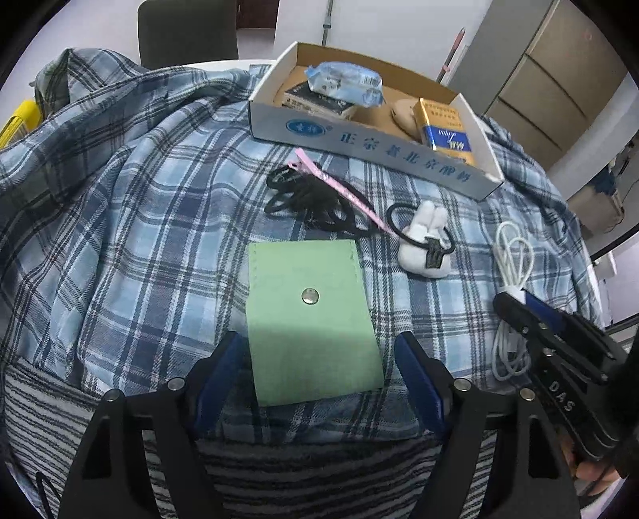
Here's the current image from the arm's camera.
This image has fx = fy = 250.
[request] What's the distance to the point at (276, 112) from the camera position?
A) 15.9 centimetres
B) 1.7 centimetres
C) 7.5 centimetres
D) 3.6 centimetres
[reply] A
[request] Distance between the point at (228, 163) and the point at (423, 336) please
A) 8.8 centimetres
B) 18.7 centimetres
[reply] B
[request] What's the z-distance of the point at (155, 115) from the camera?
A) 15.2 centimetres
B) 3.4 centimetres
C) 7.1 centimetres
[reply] A
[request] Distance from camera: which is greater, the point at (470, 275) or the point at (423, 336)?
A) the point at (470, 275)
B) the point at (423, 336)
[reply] A
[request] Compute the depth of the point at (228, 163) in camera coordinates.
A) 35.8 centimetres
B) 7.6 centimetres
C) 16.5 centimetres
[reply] C
